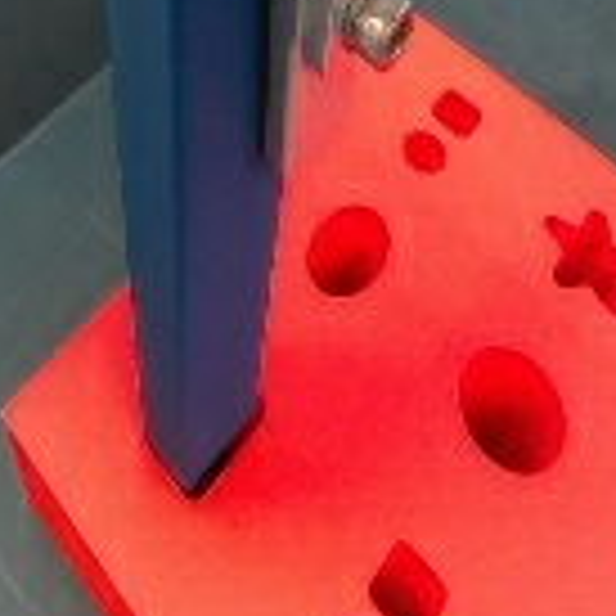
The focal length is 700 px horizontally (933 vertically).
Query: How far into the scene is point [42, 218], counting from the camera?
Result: 0.310 m.
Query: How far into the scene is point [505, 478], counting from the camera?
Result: 0.236 m.
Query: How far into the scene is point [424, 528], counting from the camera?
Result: 0.224 m.
